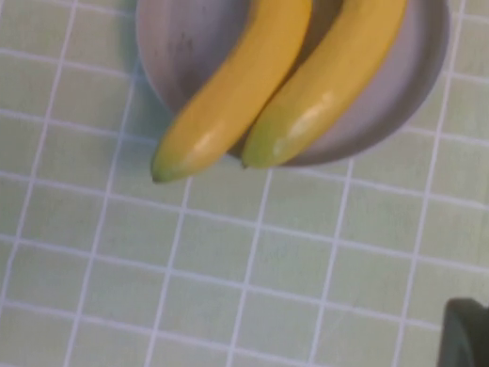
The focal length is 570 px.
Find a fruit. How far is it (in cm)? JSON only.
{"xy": [341, 66], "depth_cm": 31.3}
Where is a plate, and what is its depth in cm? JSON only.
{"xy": [187, 37], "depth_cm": 35.9}
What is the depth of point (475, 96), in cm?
35.3
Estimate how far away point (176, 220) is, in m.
0.354
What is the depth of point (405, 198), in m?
0.350
